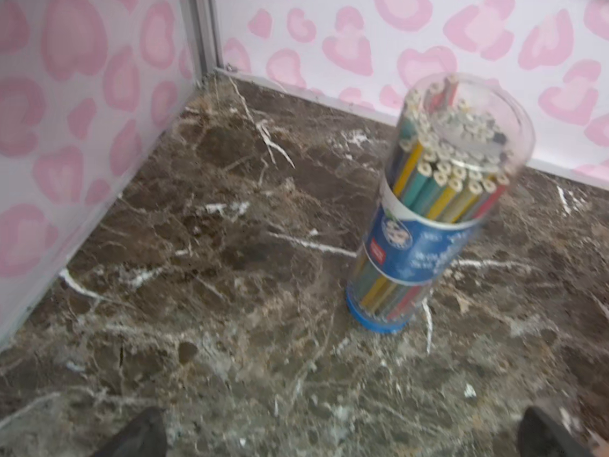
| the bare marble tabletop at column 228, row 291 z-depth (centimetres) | 33.7 |
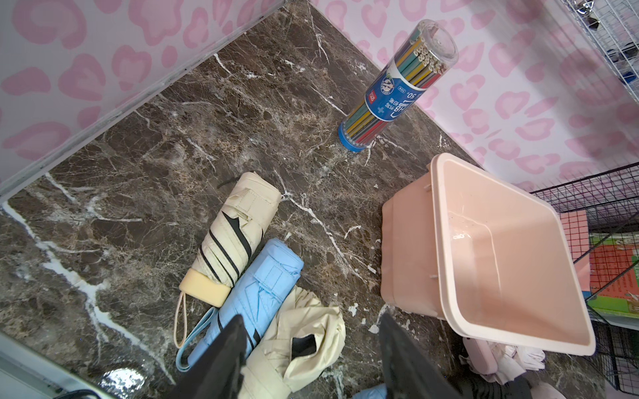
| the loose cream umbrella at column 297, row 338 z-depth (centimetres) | 23.9 |
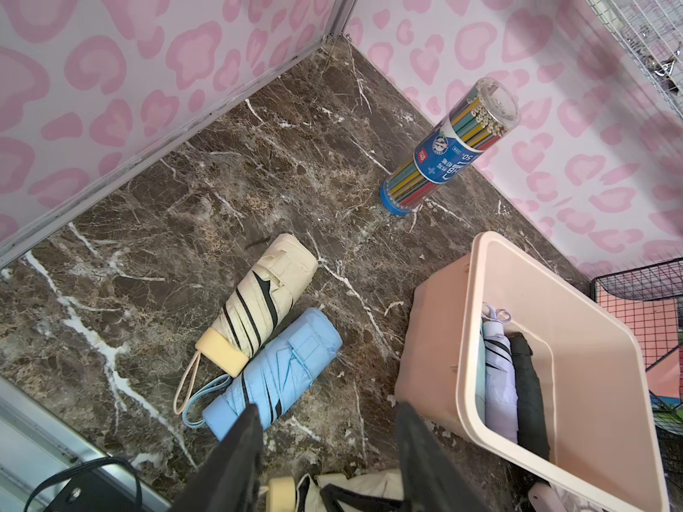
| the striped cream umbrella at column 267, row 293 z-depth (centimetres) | 31.4 |
